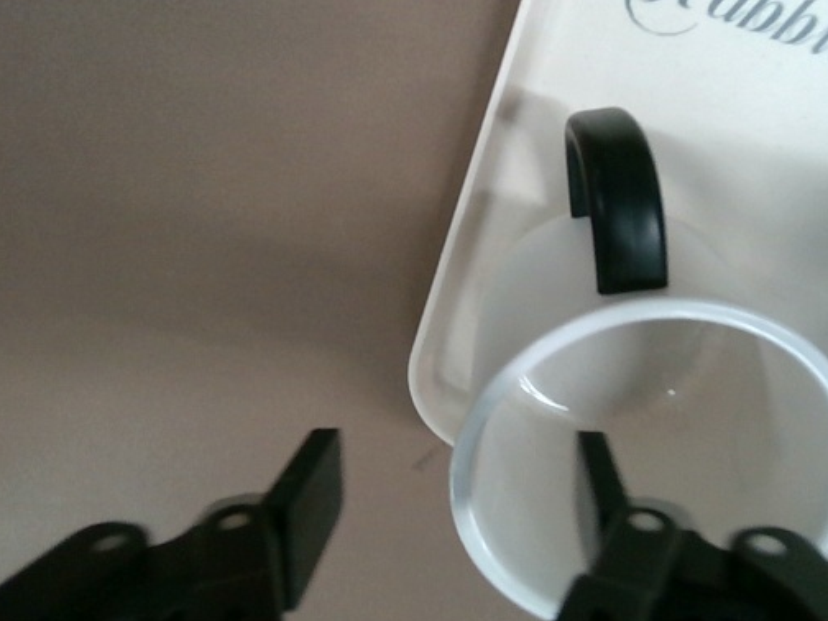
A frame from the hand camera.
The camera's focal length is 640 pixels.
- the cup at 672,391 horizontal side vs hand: right
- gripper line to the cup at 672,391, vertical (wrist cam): 2 millimeters up
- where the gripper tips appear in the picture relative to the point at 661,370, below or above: below
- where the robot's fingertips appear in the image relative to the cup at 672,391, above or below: below
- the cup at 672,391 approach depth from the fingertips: 66 millimeters
